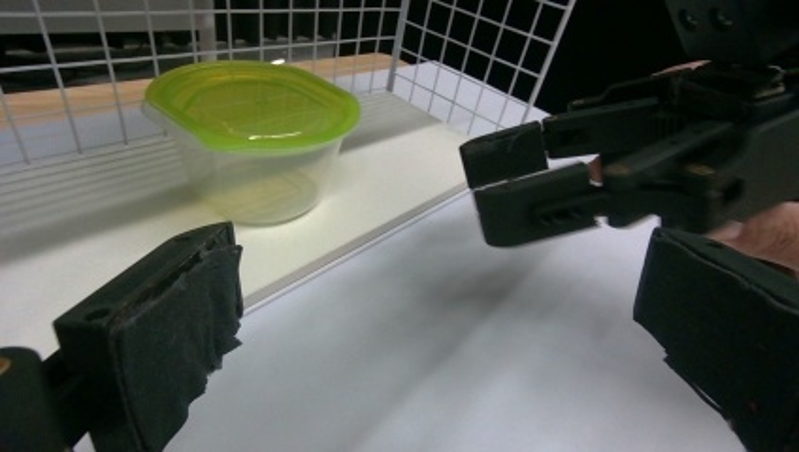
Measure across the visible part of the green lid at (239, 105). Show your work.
Physical size ≈ 10.6 cm
Edge pixels: (147, 103), (358, 108)
Size in pixels = √((358 − 147)² + (108 − 103)²) = 211 px
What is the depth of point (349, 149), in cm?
32.3
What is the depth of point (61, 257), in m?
0.190
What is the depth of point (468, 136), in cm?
38.7
